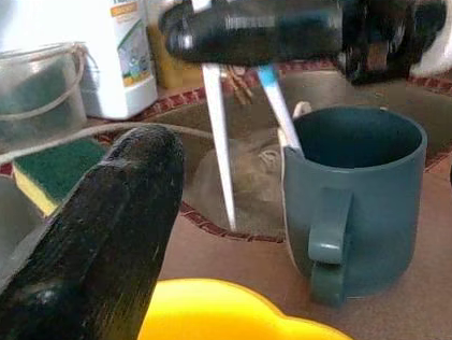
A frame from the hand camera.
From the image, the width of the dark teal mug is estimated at 2.9 inches.
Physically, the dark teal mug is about 4.4 inches in length.
